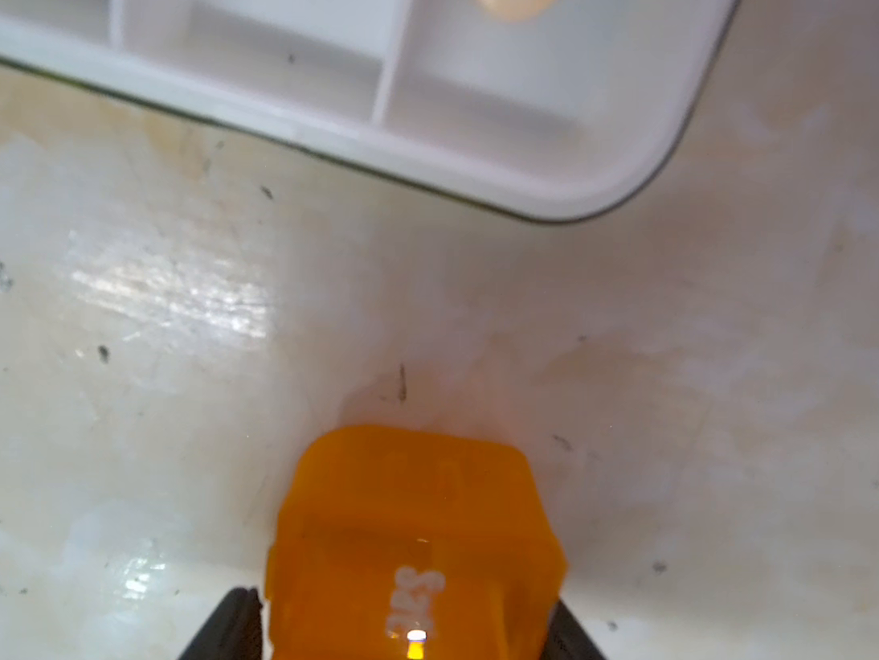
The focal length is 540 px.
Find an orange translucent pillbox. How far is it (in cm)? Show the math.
Position in the image: (415, 556)
Opposite edges: (266, 595), (544, 639)
Apparent span = √((544 - 266)² + (639 - 595)²) = 281 px
Actual span ≈ 4.1 cm
Distance = focal length × actual span / apparent span = 540 × 4.1 / 281 = 7.9 cm
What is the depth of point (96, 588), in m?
0.11
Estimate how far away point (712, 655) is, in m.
0.11
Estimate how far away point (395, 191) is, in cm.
8.0
